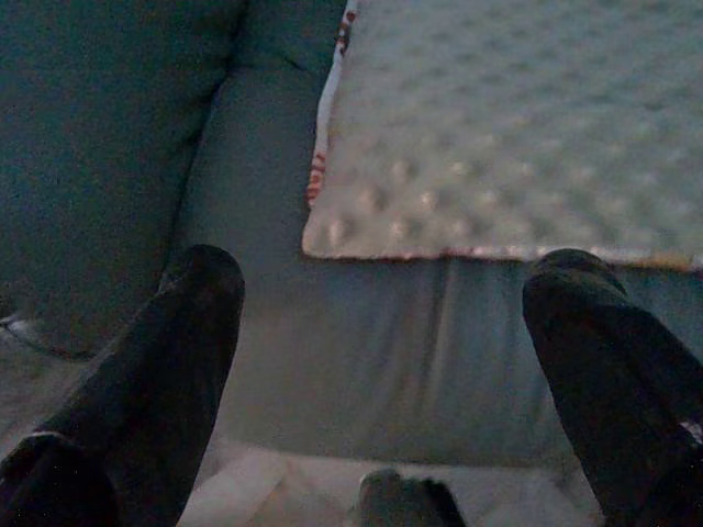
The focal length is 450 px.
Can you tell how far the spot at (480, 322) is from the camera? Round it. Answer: around 0.23 m
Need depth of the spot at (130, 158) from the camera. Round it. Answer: around 0.20 m
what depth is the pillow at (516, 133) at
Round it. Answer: around 0.20 m
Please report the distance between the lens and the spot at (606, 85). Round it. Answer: around 0.21 m
